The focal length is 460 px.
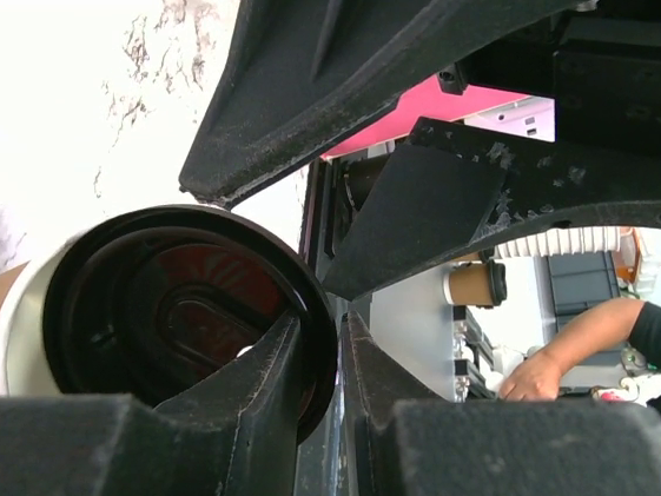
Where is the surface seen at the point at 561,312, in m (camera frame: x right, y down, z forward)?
(1.109, 0.311, 2.169)

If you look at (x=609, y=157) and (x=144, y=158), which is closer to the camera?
(x=609, y=157)

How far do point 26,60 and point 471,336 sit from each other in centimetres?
89.8

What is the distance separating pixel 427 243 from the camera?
6.08 inches

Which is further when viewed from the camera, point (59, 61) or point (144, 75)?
point (144, 75)

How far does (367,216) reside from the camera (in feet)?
0.555

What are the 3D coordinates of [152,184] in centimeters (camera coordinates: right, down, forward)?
(-11.0, -3.9, 28.9)

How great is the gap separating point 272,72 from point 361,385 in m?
0.066

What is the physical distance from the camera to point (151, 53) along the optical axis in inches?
12.11

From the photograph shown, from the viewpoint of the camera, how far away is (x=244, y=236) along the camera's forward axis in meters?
0.133

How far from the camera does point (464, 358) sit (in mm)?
886

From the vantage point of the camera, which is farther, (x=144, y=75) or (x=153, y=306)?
(x=144, y=75)

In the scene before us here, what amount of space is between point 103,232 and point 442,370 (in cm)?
73.9

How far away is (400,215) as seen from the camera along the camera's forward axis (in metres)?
0.163

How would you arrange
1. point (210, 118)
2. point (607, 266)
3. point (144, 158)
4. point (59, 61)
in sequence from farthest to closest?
1. point (607, 266)
2. point (144, 158)
3. point (59, 61)
4. point (210, 118)

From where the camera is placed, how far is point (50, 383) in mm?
141

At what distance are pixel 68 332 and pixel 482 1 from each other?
0.140 metres

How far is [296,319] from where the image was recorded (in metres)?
0.133

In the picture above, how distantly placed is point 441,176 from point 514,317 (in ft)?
4.301

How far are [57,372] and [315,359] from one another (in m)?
0.080

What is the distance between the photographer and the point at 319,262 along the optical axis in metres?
0.460

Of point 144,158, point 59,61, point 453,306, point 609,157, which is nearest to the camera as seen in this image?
point 609,157

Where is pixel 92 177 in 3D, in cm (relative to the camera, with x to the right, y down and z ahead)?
(-12.9, -3.8, 25.3)
